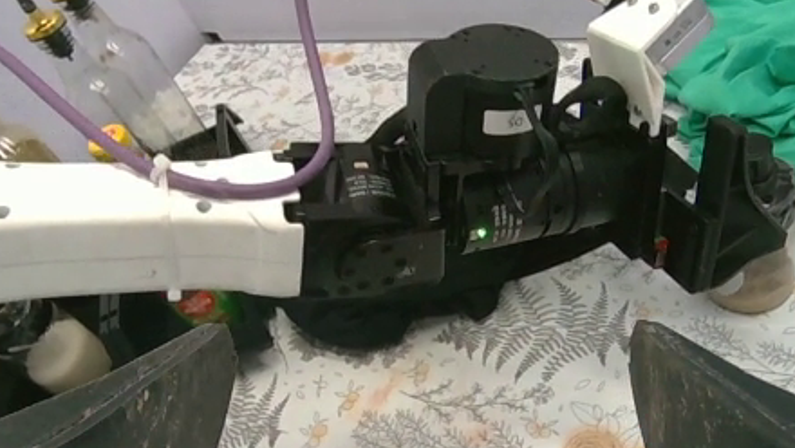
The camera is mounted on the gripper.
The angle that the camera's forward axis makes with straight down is 47 deg.
